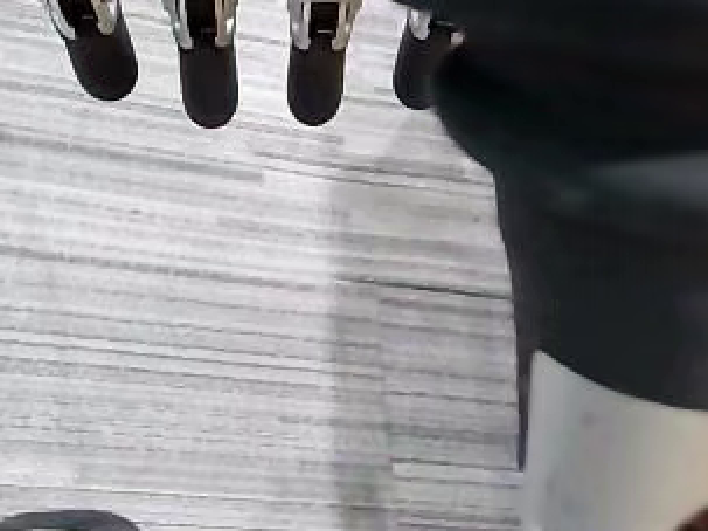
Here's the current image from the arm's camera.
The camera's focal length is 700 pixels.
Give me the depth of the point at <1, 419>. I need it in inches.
In this image, the depth of the point at <1, 419> is roughly 21.1 inches.
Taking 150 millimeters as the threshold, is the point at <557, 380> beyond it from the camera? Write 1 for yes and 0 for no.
0
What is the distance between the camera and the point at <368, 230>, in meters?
The depth of the point at <368, 230> is 0.748 meters.
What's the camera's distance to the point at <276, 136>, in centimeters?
The range from the camera to the point at <276, 136> is 77.0 centimeters.
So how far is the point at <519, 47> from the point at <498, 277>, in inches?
From the point at <519, 47> to the point at <498, 277> it is 28.6 inches.
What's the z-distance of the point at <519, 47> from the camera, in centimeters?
Seen from the camera, the point at <519, 47> lies at a depth of 6.2 centimeters.
